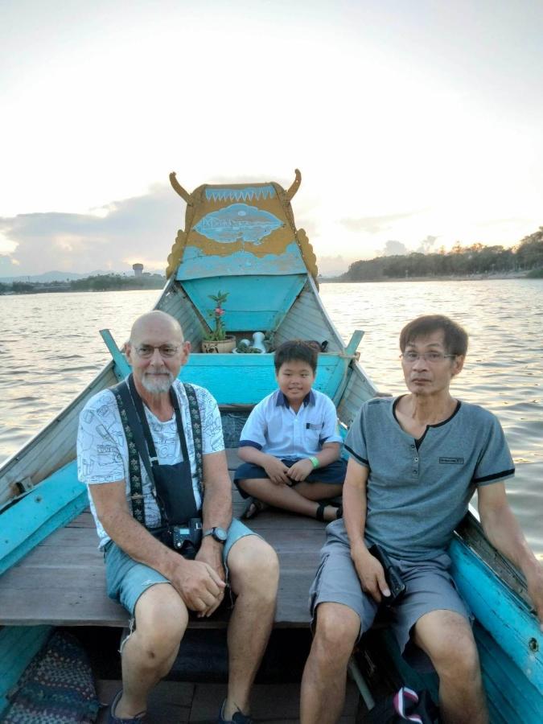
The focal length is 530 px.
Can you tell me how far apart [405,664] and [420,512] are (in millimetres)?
578

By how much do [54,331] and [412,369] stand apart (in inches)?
768

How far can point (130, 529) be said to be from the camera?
1692 mm

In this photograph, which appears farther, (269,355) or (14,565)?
(269,355)

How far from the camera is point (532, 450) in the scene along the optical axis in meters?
5.10

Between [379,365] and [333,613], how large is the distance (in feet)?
30.8

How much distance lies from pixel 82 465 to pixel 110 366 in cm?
215

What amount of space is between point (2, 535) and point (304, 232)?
4950 mm

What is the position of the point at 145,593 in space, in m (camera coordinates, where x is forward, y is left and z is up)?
(1.57, 0.37, -0.69)

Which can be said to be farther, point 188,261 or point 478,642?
point 188,261

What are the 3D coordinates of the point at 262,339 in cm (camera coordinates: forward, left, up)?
(598, 10, 25)

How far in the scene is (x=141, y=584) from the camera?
161 centimetres

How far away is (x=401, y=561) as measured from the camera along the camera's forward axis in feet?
5.68

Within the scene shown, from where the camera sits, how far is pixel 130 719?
1607 millimetres

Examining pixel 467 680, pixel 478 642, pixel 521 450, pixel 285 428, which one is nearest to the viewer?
pixel 467 680

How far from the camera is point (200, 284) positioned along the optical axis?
6266 millimetres

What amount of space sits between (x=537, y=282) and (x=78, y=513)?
51.8 meters

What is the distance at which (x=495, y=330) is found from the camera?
14.6 meters

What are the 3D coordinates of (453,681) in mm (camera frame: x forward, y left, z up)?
(1438, -492, -866)

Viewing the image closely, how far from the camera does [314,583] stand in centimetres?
174

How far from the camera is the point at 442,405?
176cm

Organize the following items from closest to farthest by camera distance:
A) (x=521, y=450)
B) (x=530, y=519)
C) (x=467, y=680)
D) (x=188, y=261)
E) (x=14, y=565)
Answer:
(x=467, y=680) < (x=14, y=565) < (x=530, y=519) < (x=521, y=450) < (x=188, y=261)
